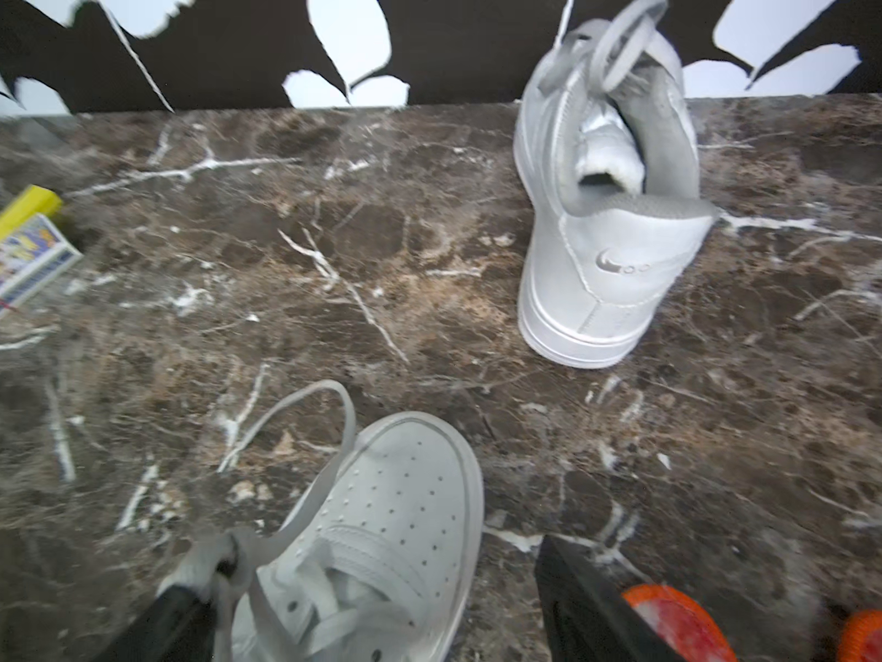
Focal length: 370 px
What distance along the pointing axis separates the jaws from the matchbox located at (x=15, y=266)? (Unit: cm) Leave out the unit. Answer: 25.3
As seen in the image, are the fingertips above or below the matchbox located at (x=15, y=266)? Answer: below
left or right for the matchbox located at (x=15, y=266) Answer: left
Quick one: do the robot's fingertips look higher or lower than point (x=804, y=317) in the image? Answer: lower
